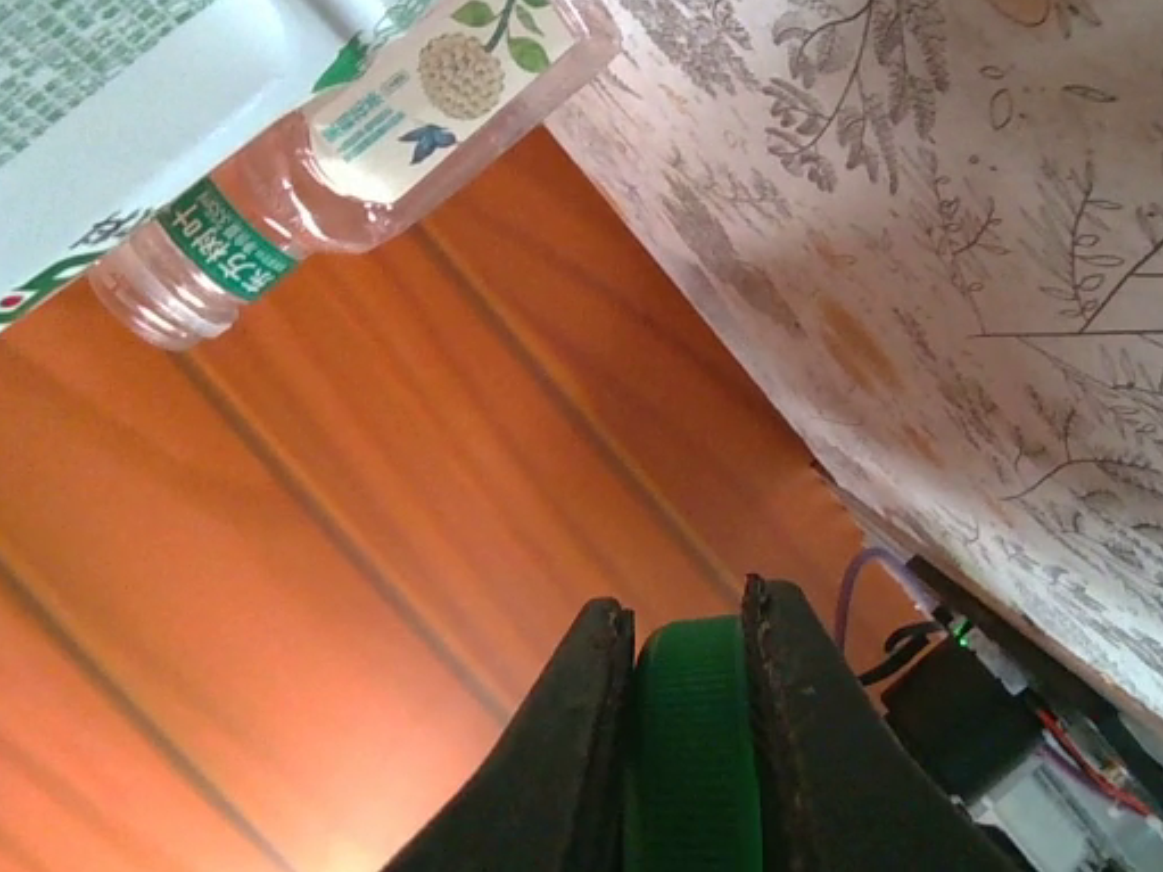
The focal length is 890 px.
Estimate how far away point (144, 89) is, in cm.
9.2
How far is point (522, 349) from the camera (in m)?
0.707
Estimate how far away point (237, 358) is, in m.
0.687
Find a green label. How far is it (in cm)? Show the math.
Location: (203, 226)
Endpoints: (201, 266), (243, 222)
Size in the image = sqrt((243 - 201)**2 + (266 - 222)**2) = 61 px
Real size ~ 1.7 cm
Depth = focal length * real size / size in the image = 890 * 1.7 / 61 = 24.8 cm
